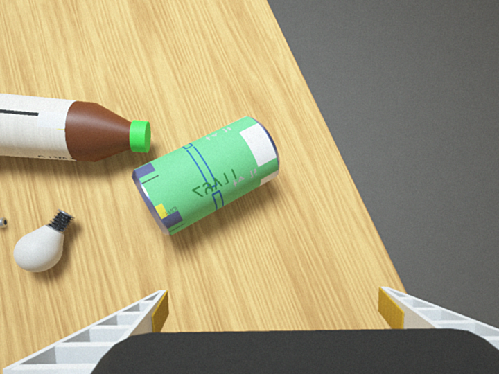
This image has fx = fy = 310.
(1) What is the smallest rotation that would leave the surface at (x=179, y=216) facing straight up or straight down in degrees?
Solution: 53°
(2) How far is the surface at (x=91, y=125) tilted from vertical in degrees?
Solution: 62°
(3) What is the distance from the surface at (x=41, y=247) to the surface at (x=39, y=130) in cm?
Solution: 10cm
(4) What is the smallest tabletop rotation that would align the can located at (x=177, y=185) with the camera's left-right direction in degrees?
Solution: 32°
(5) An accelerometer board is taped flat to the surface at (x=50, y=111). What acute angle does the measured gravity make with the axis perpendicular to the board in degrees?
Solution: 6°
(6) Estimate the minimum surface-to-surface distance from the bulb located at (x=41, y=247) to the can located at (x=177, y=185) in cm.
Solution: 6cm
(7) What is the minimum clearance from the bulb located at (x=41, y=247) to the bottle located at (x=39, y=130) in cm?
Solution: 5cm
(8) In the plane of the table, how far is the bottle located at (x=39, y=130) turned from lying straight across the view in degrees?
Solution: 1°
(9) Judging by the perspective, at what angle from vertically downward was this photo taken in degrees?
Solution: 19°
